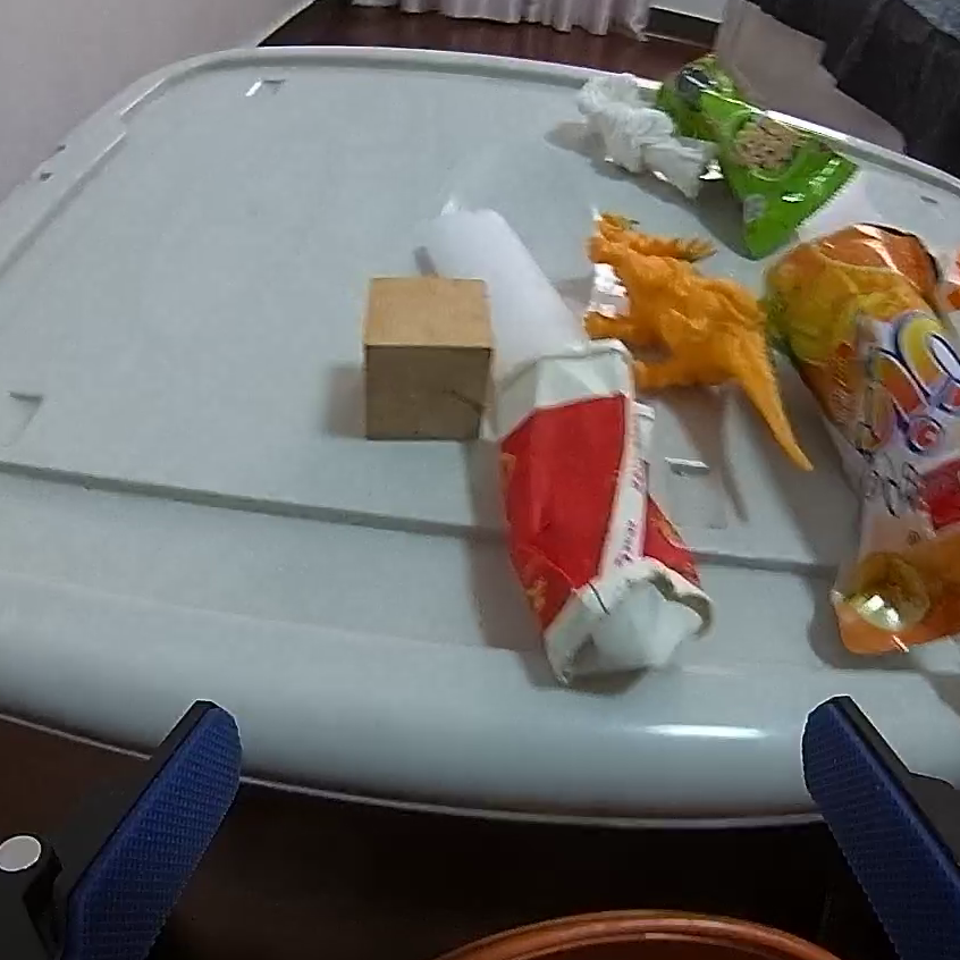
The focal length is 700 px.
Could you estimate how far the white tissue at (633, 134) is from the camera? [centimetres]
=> Its depth is about 31.3 centimetres.
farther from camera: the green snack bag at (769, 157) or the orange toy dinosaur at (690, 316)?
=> It's the green snack bag.
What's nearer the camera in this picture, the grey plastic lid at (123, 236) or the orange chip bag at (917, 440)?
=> the orange chip bag
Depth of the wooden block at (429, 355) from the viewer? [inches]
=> 7.2 inches or so.
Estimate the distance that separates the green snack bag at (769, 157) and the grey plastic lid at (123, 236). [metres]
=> roughly 0.302 metres
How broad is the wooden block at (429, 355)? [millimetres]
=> Approximately 35 millimetres.
